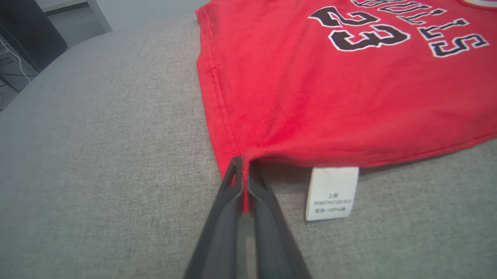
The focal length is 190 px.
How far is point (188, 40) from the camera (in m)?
0.239
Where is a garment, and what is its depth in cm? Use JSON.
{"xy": [347, 82], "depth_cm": 15.4}
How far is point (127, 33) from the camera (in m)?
0.300
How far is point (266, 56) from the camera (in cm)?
18.6
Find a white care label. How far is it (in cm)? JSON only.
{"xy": [334, 180], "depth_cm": 10.3}
